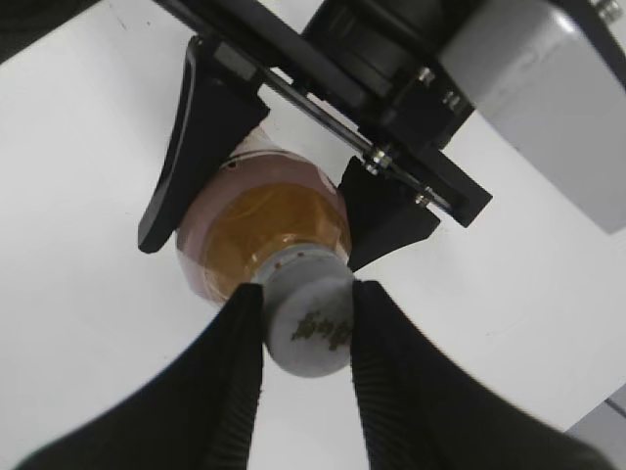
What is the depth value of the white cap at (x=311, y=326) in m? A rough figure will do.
approximately 0.12 m

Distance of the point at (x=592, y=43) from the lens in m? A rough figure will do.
approximately 0.09 m

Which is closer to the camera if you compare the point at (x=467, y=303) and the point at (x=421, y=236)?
the point at (x=421, y=236)

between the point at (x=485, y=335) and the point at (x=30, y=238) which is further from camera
the point at (x=485, y=335)

